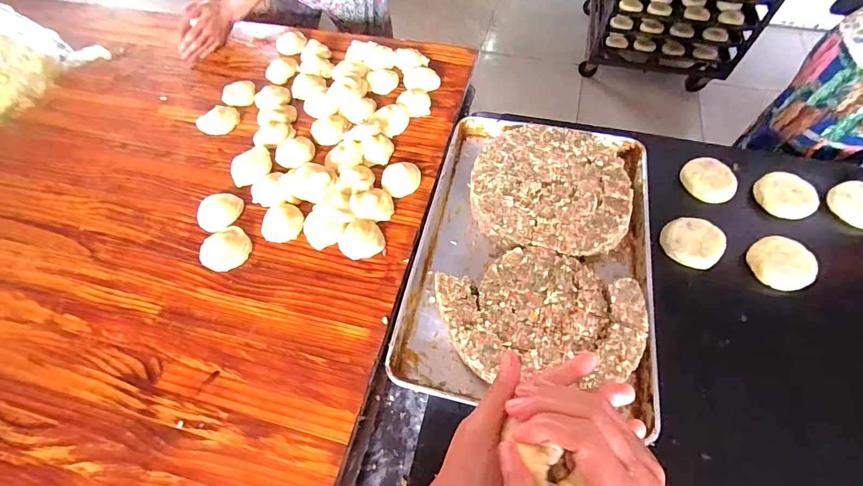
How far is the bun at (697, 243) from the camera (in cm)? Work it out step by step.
Endpoints: (658, 242), (726, 242)
Real size ≈ 12.7 cm
Size in the image = 726 - 658 = 68 px
Focal length ≈ 380 px
Depth = focal length × real size / size in the image = 380 × 12.7 / 68 = 71.0 cm
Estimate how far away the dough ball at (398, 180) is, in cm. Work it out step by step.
Endpoints: (380, 180), (421, 180)
Real size ≈ 8.1 cm
Size in the image = 421 - 380 = 41 px
Depth = focal length × real size / size in the image = 380 × 8.1 / 41 = 75.1 cm
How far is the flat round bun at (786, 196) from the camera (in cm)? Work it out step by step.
Endpoints: (752, 195), (818, 195)
Real size ≈ 13.1 cm
Size in the image = 818 - 752 = 66 px
Depth = focal length × real size / size in the image = 380 × 13.1 / 66 = 75.4 cm
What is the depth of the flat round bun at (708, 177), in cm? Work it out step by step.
Endpoints: (679, 179), (737, 179)
Real size ≈ 12.0 cm
Size in the image = 737 - 679 = 58 px
Depth = focal length × real size / size in the image = 380 × 12.0 / 58 = 78.6 cm
